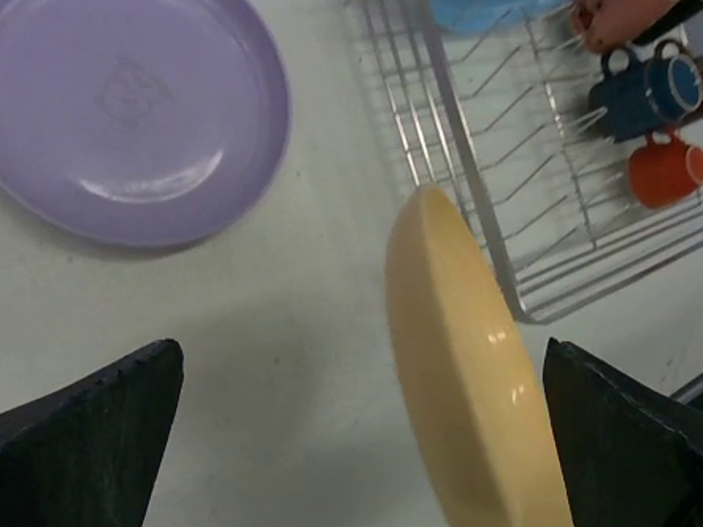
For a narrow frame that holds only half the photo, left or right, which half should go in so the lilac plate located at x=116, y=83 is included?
left
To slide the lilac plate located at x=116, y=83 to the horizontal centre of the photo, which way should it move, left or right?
right
